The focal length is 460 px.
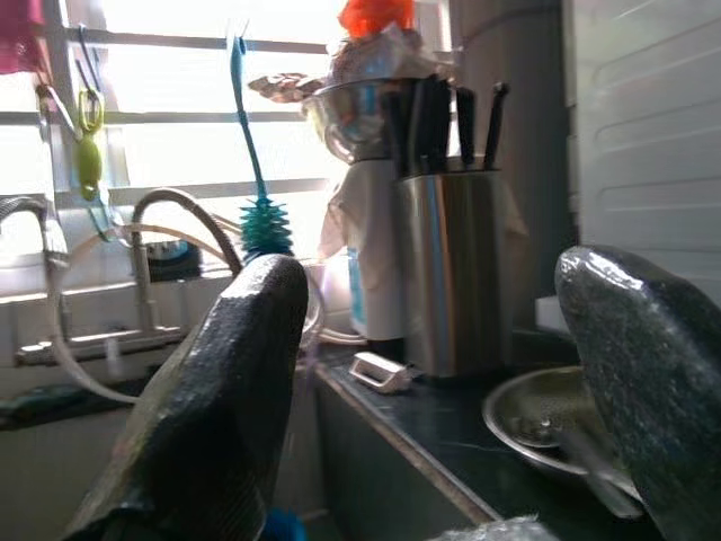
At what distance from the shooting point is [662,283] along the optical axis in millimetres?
71

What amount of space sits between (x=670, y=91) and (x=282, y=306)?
0.610 meters

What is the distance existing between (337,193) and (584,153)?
0.353 meters

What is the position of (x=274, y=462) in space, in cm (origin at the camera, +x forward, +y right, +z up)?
(7.0, -1.3, -3.1)

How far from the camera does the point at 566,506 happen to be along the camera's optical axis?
0.922ft

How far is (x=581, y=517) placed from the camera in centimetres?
27.0

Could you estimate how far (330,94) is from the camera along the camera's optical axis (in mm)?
542

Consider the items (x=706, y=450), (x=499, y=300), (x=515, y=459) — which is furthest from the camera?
(x=499, y=300)

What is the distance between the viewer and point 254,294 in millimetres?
73

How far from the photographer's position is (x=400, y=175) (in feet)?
1.725

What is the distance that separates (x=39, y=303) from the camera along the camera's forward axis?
0.538m

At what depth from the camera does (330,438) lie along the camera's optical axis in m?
0.551

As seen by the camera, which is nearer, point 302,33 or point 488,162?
point 488,162

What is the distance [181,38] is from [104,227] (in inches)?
10.91

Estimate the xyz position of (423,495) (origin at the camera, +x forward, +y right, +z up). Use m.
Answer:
(0.348, 0.048, -0.180)

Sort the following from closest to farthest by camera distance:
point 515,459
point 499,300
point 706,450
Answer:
point 706,450 < point 515,459 < point 499,300

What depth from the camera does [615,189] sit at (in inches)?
23.54

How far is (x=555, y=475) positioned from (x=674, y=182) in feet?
1.380

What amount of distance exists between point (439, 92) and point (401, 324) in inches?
10.67

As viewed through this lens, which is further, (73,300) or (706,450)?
(73,300)

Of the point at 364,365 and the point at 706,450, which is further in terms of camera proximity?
the point at 364,365

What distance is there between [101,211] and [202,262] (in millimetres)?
140

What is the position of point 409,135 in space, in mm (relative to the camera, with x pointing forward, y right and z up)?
(480, 52, 137)
